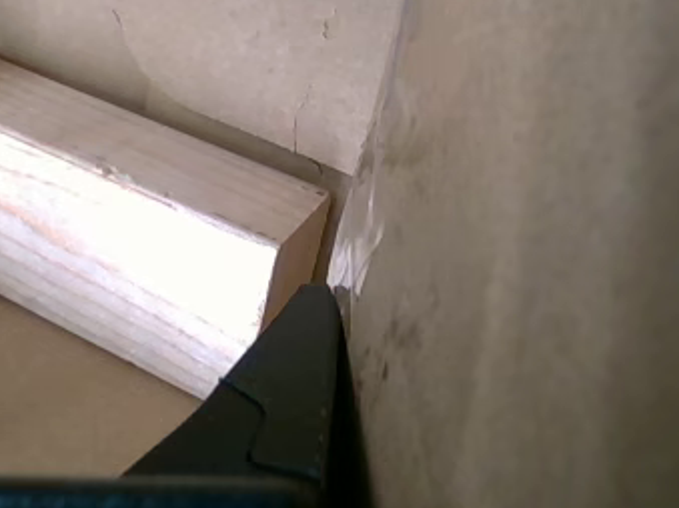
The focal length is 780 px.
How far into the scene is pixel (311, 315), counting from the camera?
approx. 9.4 centimetres
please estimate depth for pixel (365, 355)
approx. 8.1 centimetres
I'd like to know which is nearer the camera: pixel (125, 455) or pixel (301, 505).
pixel (301, 505)
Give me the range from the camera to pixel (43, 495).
approx. 3.4 centimetres
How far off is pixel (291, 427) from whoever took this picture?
approx. 6.6 centimetres
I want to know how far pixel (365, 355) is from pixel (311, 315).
approx. 1.4 centimetres
